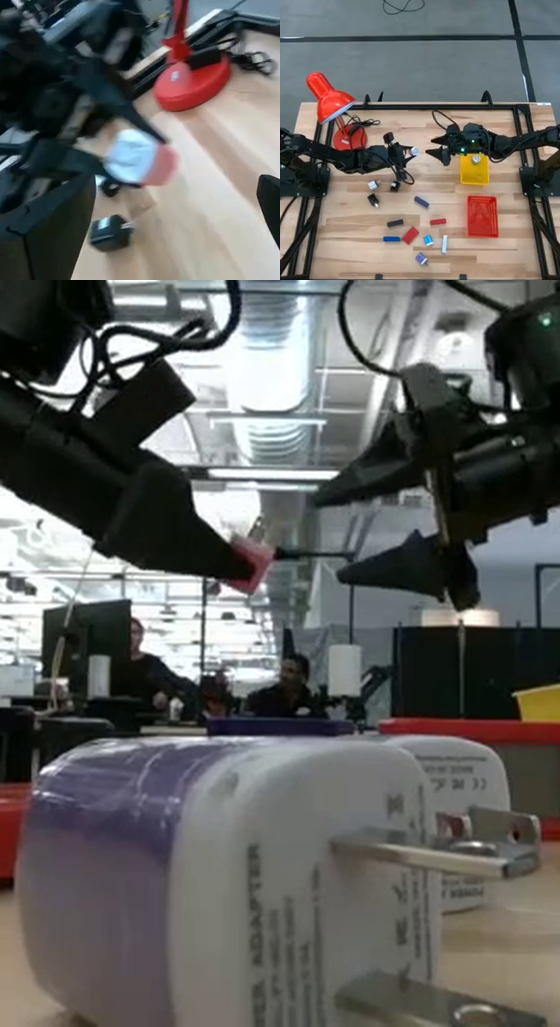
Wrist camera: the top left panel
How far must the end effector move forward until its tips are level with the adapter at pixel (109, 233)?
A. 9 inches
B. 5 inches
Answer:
B
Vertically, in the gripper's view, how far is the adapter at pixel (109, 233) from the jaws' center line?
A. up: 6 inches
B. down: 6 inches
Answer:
B
